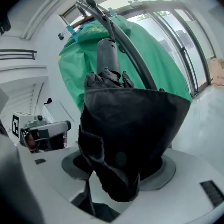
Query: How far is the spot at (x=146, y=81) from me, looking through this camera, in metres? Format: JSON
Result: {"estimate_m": 0.12}
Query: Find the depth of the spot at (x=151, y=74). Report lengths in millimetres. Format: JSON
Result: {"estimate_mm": 111}
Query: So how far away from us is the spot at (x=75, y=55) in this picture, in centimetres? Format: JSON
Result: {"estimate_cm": 18}
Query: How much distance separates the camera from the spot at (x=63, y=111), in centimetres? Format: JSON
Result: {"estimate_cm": 137}
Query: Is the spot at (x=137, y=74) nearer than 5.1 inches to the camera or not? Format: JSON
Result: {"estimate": false}
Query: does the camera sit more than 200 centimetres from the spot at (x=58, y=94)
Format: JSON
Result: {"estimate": false}
